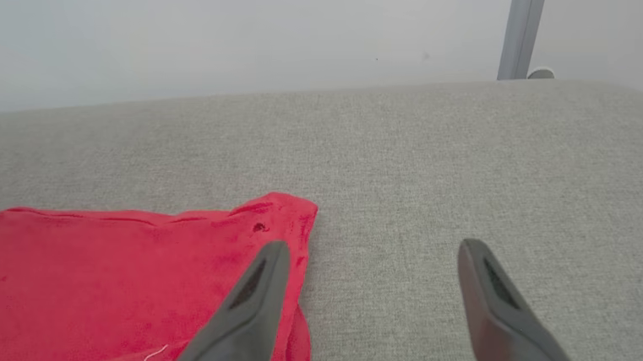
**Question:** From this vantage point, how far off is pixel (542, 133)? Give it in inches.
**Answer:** 12.9 inches from the camera.

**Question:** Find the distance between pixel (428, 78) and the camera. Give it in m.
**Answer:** About 0.578 meters from the camera.

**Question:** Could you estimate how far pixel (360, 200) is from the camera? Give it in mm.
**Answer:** Roughly 280 millimeters from the viewpoint.

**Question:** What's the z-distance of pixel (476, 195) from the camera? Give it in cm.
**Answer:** The depth is 27.5 centimeters.

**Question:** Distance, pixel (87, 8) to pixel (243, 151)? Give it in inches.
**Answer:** Roughly 13.7 inches.

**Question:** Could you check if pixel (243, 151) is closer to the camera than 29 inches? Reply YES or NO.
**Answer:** YES

